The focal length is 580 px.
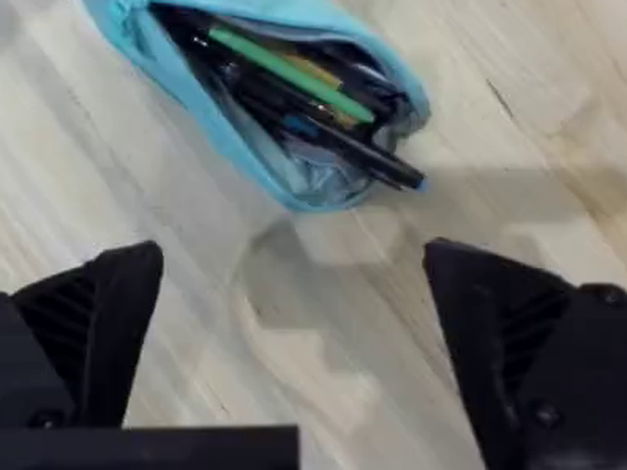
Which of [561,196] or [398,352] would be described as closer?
[561,196]

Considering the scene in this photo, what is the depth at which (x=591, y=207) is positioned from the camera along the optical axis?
36.7 centimetres

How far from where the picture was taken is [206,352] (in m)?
0.409

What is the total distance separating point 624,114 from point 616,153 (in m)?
0.024

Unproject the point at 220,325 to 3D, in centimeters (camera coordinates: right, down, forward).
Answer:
(-6.6, 6.4, 40.5)

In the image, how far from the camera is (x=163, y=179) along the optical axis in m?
0.398

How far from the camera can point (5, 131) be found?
407 mm

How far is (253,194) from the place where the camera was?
392mm

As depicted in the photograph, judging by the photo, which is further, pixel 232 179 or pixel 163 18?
pixel 232 179

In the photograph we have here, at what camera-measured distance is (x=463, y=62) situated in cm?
36.6

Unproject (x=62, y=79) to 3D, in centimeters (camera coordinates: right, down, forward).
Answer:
(-17.7, -11.0, 39.8)

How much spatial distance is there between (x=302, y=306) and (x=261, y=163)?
0.418 ft

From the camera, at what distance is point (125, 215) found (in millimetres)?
404

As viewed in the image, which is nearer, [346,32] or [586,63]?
[346,32]

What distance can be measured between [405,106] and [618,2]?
14.7cm

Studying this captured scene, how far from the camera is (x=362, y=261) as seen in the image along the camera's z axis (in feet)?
1.274

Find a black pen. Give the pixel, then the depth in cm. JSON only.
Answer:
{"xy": [299, 106], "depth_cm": 34.3}

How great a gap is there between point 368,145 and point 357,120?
0.088ft
